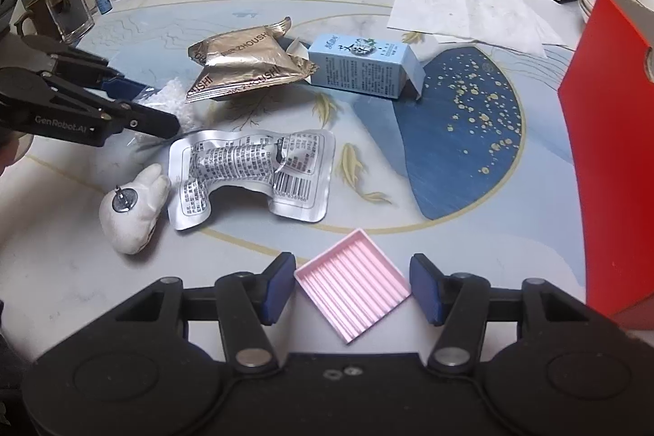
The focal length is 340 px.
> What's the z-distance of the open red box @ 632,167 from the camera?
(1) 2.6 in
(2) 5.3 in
2
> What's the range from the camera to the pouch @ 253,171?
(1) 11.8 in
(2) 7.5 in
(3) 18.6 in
2
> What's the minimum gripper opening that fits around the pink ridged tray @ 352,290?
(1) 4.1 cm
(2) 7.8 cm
1
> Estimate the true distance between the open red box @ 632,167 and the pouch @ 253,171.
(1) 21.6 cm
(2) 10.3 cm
1
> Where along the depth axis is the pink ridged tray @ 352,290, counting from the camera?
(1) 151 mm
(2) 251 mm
1
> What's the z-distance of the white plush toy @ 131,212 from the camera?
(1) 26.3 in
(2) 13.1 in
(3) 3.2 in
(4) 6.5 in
4
